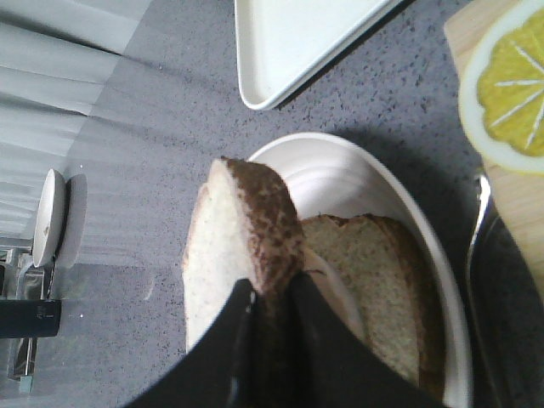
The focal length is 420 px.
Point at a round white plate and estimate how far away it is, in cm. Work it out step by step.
Pixel: (55, 182)
Opposite edges: (43, 265), (57, 171)
Span in the image = sqrt((57 - 43)^2 + (265 - 171)^2) = 95 px
Real span: about 19.7 cm
Depth = focal length * real span / span in the image = 420 * 19.7 / 95 = 87.1 cm
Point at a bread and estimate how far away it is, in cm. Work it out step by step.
Pixel: (378, 261)
Opposite edges: (346, 219), (443, 380)
Span in the image = sqrt((443 - 346)^2 + (380 - 219)^2) = 188 px
Real span: about 7.0 cm
Depth = focal length * real span / span in the image = 420 * 7.0 / 188 = 15.6 cm
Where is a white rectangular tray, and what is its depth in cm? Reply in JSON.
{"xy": [287, 38], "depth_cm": 28.4}
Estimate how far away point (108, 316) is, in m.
0.529
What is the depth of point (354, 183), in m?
0.203
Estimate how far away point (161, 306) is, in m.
0.393
